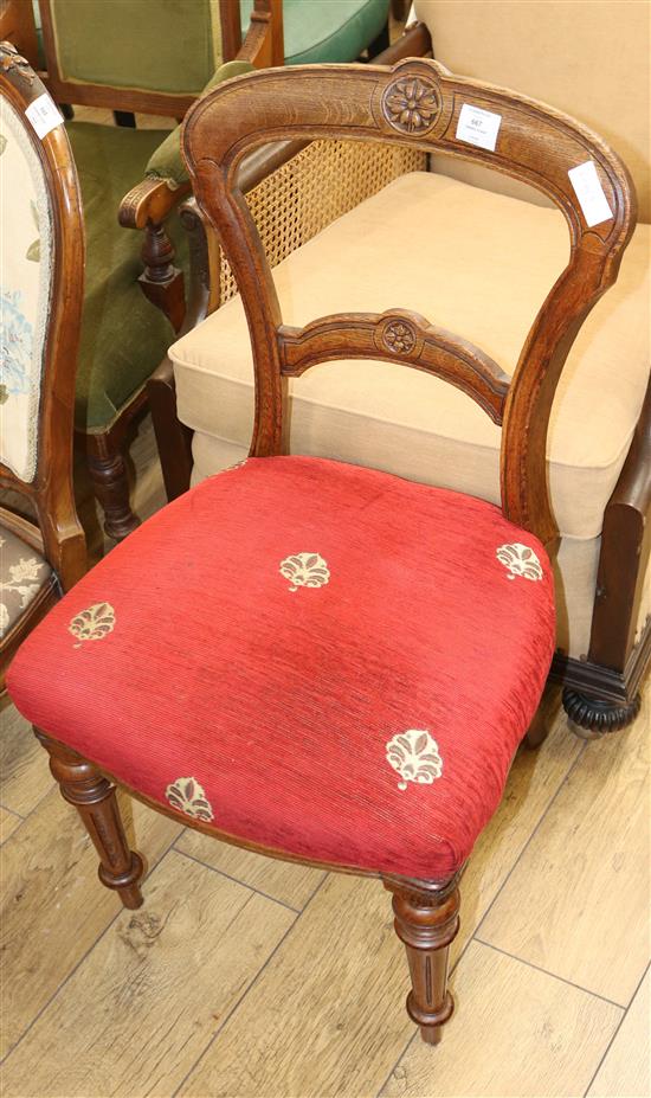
Estimate how far from the lens the carved wooden leg at pixel (x=98, y=819) is. No need to be exact.

1.7 m

I want to know how far the dining chair at pixel (x=336, y=564) is from the camera. No need to be exact.

1.6 m

I want to know how far the point at (x=294, y=505) is from the camera. No need to be exact.

1.7 m

I want to know how far the white paper tag at pixel (x=590, y=193) is from the camera. No need to be exact.

1.4 m

Find the distance between the wooden chair frame at pixel (x=378, y=336) and the camera. No need to be exact.

1.6 m

